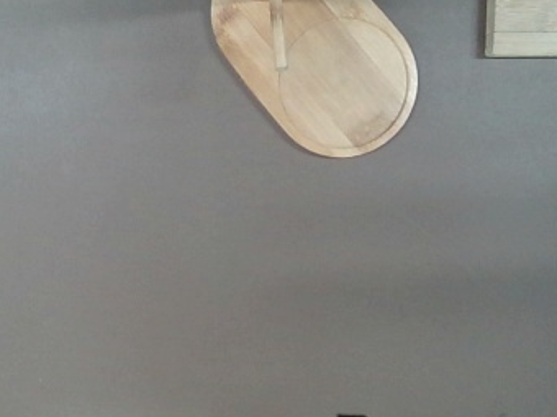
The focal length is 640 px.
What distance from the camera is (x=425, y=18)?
61.5cm

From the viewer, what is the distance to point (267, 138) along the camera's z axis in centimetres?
61.1

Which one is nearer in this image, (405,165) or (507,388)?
(405,165)

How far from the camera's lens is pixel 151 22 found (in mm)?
584

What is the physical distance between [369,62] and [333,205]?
0.137 metres

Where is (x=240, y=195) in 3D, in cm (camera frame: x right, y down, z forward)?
(-3.8, -1.3, 61.4)

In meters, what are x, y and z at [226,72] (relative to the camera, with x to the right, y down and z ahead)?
(-0.049, -0.128, 0.599)

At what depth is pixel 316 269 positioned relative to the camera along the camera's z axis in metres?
0.632

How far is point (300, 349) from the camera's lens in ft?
2.102

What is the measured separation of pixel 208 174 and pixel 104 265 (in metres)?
0.137

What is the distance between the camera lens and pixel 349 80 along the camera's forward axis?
60.4 centimetres

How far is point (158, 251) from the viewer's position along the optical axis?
0.611 meters

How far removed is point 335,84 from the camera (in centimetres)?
60.2

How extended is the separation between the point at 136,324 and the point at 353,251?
22.4 centimetres

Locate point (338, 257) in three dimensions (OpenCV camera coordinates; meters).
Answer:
(0.056, 0.048, 0.633)

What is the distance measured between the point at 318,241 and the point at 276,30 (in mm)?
233

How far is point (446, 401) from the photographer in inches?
26.20

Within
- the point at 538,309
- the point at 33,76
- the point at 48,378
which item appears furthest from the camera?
the point at 538,309

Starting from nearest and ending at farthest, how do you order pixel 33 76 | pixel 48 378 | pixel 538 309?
pixel 33 76, pixel 48 378, pixel 538 309

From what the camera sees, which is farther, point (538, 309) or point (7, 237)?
point (538, 309)

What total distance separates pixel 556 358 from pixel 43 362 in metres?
0.512

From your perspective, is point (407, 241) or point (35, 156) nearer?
point (35, 156)

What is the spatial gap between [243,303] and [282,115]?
7.35 inches
